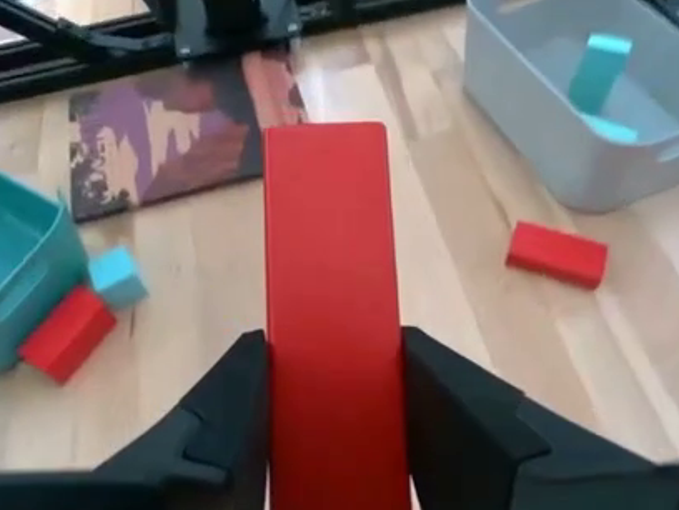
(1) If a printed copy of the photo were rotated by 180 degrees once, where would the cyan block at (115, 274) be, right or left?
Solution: Right.
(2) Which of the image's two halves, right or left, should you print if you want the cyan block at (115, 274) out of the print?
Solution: Right.
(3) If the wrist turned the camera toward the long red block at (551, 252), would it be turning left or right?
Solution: Right.
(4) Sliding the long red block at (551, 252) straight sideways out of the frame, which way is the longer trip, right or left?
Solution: Left.
